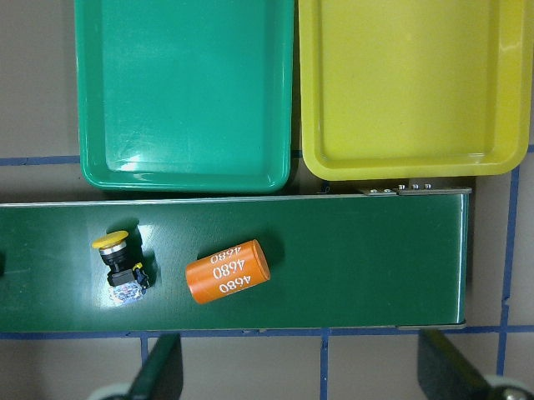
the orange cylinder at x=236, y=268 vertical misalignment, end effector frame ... 4 centimetres down
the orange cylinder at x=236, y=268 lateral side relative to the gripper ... left
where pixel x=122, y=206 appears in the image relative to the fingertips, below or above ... above
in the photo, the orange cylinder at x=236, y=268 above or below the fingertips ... above
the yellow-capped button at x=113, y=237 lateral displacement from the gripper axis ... 18 centimetres left
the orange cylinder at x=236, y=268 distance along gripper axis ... 24 centimetres
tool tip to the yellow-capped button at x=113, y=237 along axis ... 26 centimetres
